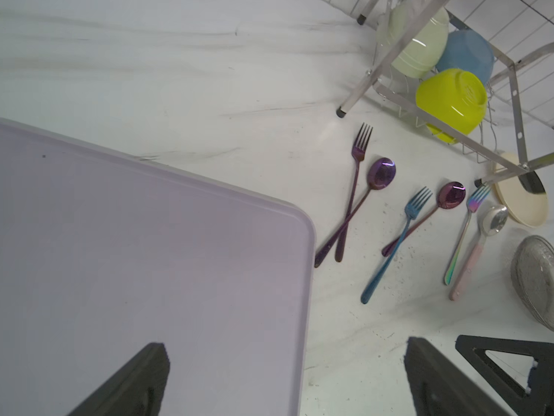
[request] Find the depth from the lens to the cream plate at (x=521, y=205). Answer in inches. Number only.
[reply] 20.5
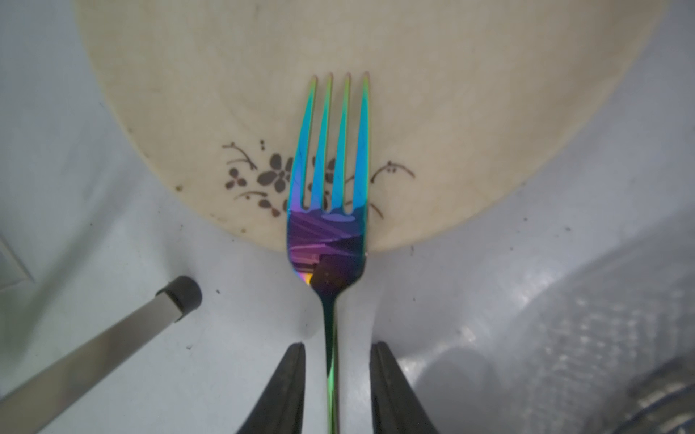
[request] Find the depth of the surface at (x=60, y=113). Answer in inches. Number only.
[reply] 4.5
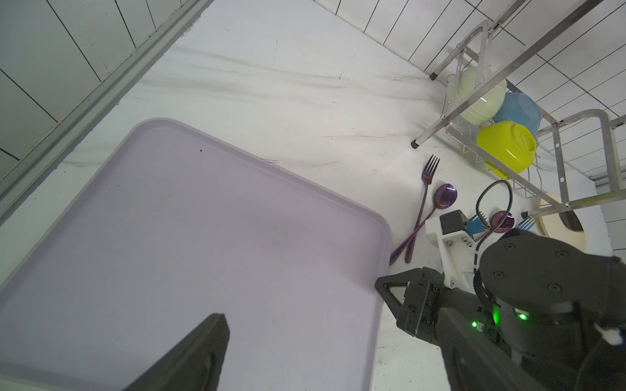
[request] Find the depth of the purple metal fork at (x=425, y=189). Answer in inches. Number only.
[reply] 16.5
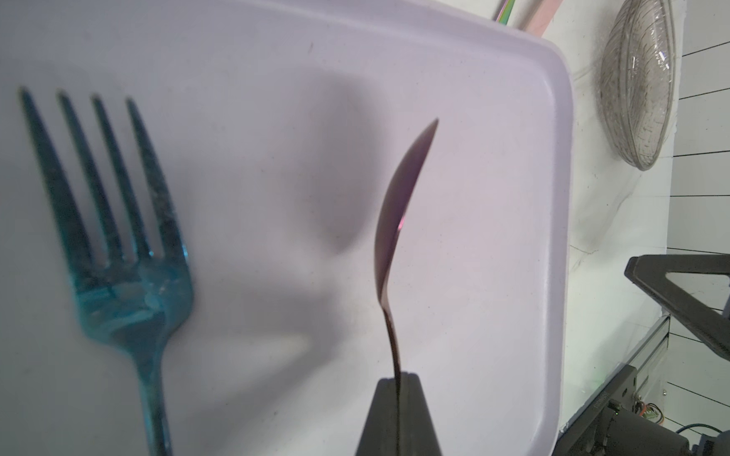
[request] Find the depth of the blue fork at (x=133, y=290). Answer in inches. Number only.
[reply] 3.1
